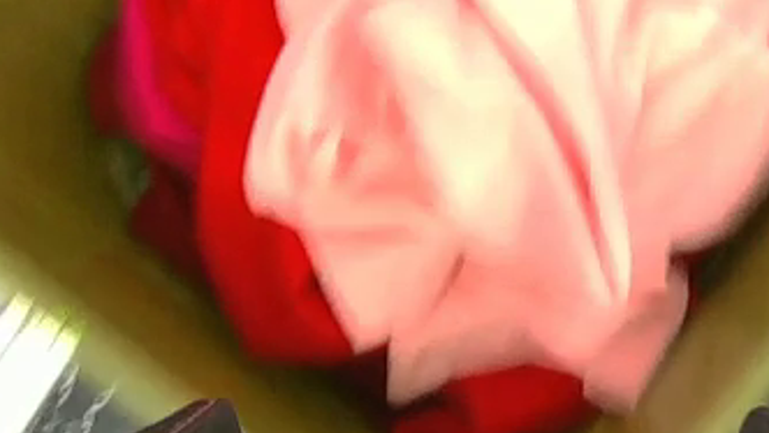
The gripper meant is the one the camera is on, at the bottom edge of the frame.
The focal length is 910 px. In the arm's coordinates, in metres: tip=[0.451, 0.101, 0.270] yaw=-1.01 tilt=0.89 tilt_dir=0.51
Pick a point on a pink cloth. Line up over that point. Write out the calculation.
Pink cloth: at (526, 103)
Spot straight below the gripper: (465, 379)
Offset right in the image ~ 0.012 m
Offset up in the image ~ 0.075 m
Image right, in the arm's axes = (cos(yaw), sin(yaw)) = (cos(-1.01), sin(-1.01)) = (0.532, -0.847)
Image up, in the arm's axes = (-sin(yaw), cos(yaw)) = (0.847, 0.532)
Move = offset right * image right + offset up * image up = 0.012 * (0.532, -0.847) + 0.075 * (0.847, 0.532) = (0.070, 0.030) m
Goal = tip + move = (0.451, 0.101) + (0.070, 0.030) = (0.521, 0.131) m
Distance to move = sqrt(0.070**2 + 0.030**2) = 0.076 m
Already lined up (within 0.02 m)? 0.076 >= 0.02, so no
